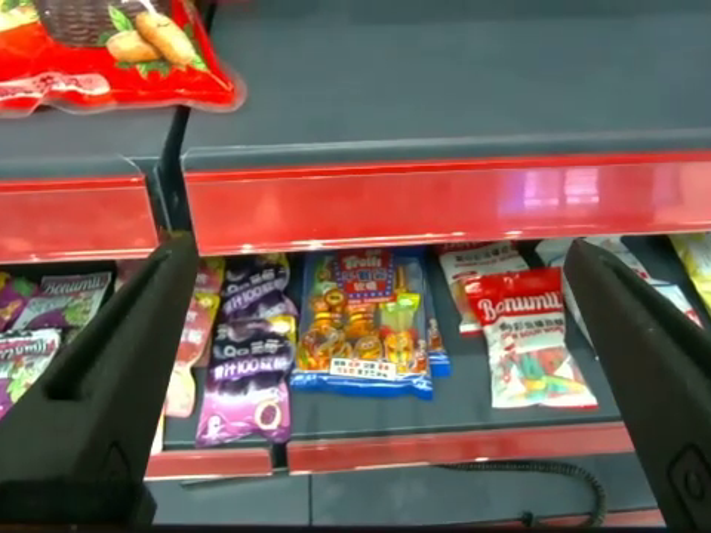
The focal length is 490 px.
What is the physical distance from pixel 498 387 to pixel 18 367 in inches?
18.58

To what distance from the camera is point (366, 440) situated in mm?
456

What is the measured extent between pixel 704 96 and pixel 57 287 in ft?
2.009

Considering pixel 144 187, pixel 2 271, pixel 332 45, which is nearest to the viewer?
pixel 144 187

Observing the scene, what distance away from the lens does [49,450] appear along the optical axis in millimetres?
68

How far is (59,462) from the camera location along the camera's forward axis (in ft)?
0.218

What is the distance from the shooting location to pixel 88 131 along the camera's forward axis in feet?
0.685

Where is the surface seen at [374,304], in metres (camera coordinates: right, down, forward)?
(0.018, 0.040, 0.513)

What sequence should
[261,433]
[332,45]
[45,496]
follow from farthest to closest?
1. [261,433]
2. [332,45]
3. [45,496]

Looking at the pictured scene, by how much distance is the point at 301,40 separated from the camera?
25.0cm

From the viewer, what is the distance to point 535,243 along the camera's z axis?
59.4cm

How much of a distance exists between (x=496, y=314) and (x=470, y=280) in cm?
5.0

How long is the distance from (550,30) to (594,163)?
9.7 centimetres

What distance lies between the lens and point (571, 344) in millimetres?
516

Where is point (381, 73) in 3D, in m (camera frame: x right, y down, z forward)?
(0.012, -0.090, 0.230)

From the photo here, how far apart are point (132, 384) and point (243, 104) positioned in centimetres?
16.0

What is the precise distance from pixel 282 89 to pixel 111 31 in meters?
0.074

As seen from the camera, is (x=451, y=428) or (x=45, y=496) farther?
(x=451, y=428)

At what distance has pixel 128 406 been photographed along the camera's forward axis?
0.085 m

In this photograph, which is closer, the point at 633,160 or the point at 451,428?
the point at 633,160

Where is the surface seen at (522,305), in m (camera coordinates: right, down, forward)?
(0.173, 0.041, 0.515)

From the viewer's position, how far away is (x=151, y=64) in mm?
214
